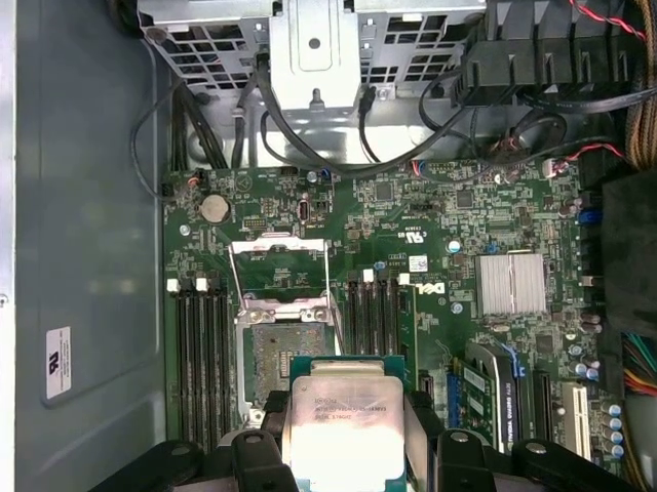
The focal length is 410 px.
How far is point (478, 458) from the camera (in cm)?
9.8
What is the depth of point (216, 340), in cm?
29.2
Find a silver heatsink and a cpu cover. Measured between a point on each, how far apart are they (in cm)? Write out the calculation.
Silver heatsink: at (510, 283), depth: about 28.1 cm
Cpu cover: at (300, 244), depth: about 24.6 cm
Offset in the image plane: about 14.6 cm
Depth offset = 28.1 - 24.6 = 3.5 cm
Straight-line distance = sqrt(offset in the image plane^2 + depth offset^2) = sqrt(14.6^2 + 3.5^2) = 15.0 cm
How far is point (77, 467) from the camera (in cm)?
19.7
